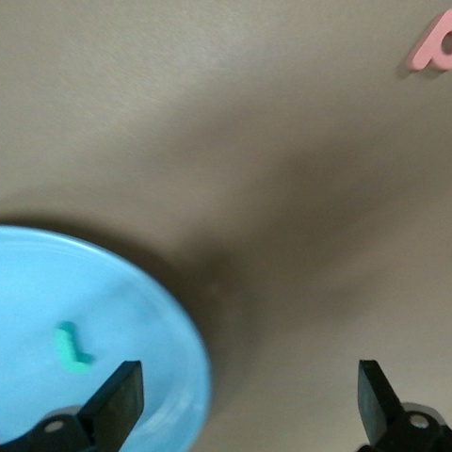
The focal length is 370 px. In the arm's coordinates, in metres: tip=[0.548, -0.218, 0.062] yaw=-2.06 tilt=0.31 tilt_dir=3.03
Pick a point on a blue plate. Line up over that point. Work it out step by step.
Blue plate: at (37, 280)
Going straight down, the gripper lands at: (244, 289)
Error right in the image ~ -0.116 m
Error up in the image ~ 0.021 m
Image right, in the arm's axes = (cos(yaw), sin(yaw)) = (cos(-2.06), sin(-2.06)) = (-0.470, -0.883)
Image up, in the arm's axes = (-sin(yaw), cos(yaw)) = (0.883, -0.470)
Move = error right * image right + error up * image up = -0.116 * (-0.470, -0.883) + 0.021 * (0.883, -0.470) = (0.073, 0.093) m
New position = tip + move = (0.548, -0.218) + (0.073, 0.093) = (0.621, -0.125) m
Distance to move = sqrt(0.073**2 + 0.093**2) = 0.118 m
Lined up to begin with (within 0.02 m)? 0.118 >= 0.02, so no
